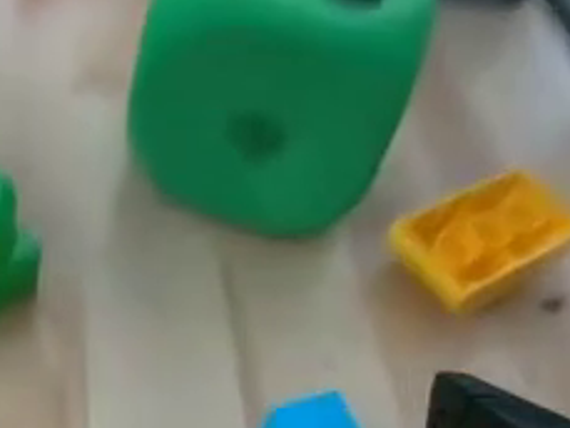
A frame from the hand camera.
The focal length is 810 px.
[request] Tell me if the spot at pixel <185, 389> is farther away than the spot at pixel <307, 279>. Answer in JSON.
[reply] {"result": false}
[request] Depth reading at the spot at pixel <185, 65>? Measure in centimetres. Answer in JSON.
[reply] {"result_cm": 23.3}
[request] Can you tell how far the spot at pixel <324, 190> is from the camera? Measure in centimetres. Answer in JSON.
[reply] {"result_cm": 25.4}
